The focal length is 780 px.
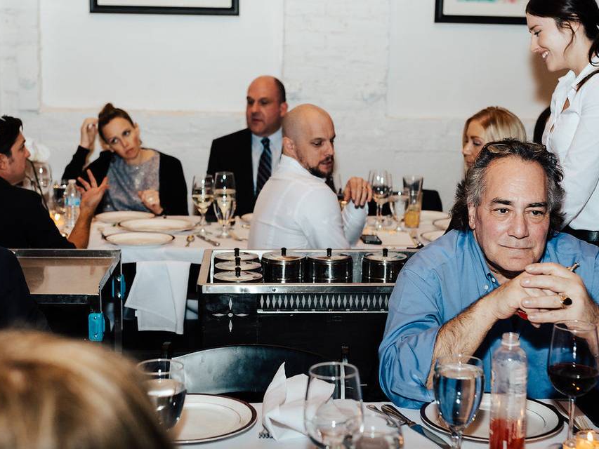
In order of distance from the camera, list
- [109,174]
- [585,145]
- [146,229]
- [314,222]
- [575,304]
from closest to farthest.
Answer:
[575,304] → [585,145] → [314,222] → [146,229] → [109,174]

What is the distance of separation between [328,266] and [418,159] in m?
3.09

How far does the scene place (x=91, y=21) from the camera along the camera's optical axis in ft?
17.9

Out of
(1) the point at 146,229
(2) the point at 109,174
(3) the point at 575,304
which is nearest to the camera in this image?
(3) the point at 575,304

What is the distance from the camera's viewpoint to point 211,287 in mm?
2581

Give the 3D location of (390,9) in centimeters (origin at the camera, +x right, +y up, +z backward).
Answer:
(63, 150, -545)

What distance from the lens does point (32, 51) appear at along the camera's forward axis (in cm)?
540

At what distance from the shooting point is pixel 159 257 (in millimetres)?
3588

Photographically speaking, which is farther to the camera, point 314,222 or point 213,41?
point 213,41

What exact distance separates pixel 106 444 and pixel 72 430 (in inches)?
1.0

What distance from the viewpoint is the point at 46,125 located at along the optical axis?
18.0 ft

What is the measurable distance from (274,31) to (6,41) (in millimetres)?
1840

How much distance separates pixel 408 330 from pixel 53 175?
13.8ft

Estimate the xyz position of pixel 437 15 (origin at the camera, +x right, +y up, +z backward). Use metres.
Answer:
(0.98, 1.48, -5.52)

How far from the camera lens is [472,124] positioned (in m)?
3.86

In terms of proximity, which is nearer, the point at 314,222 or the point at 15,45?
the point at 314,222

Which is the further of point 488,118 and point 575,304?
point 488,118

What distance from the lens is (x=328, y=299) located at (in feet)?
8.64

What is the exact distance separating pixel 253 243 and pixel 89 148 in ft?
7.24

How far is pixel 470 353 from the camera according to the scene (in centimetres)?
178

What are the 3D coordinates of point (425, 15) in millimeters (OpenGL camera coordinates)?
(892, 1487, -5547)

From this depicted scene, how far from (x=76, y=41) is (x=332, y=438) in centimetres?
486

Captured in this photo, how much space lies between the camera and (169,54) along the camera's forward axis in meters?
5.52
